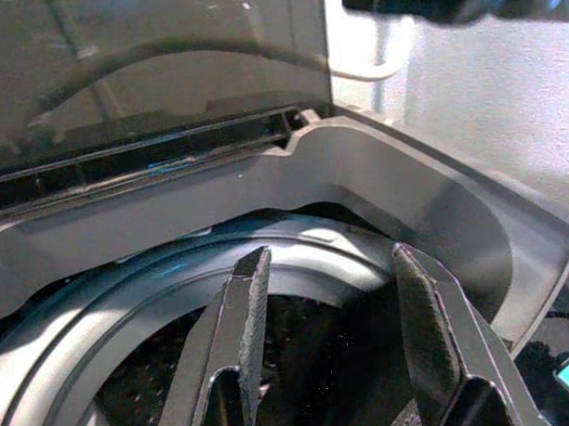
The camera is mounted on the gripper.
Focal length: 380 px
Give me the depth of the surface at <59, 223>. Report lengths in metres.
0.306
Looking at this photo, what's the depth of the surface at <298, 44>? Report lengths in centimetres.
37.0
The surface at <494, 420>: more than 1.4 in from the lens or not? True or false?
True.
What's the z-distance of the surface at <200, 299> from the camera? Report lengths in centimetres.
43.9
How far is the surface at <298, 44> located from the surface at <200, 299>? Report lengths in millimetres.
297
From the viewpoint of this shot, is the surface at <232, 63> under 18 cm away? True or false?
False.
